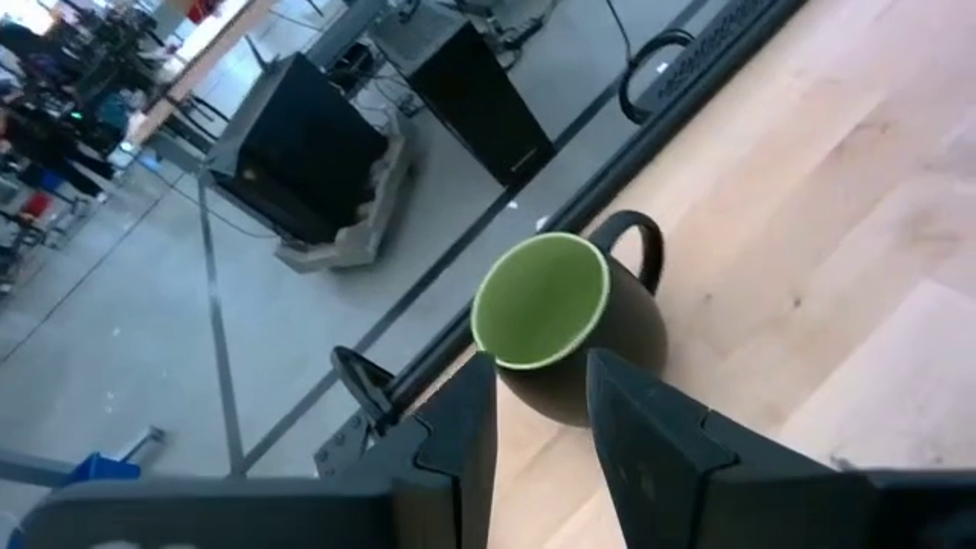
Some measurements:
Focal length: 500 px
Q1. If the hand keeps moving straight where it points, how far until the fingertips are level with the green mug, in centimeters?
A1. 16.5 cm

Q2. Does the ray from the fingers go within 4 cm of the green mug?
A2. no

